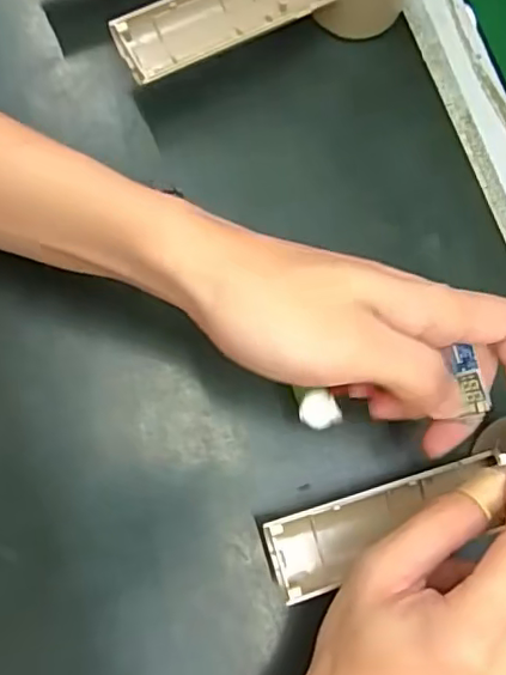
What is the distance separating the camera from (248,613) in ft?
0.967

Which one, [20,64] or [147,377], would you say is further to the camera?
[20,64]

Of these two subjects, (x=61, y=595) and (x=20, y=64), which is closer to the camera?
(x=61, y=595)

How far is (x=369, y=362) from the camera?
207 millimetres

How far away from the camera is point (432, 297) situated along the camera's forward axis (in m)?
0.227

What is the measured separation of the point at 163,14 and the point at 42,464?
0.216 meters

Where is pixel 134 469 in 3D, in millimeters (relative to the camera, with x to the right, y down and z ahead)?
(-53, 61, 307)

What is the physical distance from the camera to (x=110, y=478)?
306mm

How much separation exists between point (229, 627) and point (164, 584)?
1.36 inches

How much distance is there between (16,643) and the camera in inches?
11.41

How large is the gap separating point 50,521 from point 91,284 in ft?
0.356

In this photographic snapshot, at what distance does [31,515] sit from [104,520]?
1.23 inches

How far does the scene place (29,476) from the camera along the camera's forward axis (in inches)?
11.91

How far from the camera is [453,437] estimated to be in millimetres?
261

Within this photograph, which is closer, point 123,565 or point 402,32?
point 123,565

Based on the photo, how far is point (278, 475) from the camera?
306 millimetres

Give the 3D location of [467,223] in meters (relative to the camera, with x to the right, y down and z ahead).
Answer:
(0.113, -0.060, 0.344)

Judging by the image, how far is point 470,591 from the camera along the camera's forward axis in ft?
0.688

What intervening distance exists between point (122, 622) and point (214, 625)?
0.041 meters

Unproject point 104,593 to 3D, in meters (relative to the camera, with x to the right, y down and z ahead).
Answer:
(-0.065, 0.114, 0.299)

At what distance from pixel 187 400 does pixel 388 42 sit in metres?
0.220
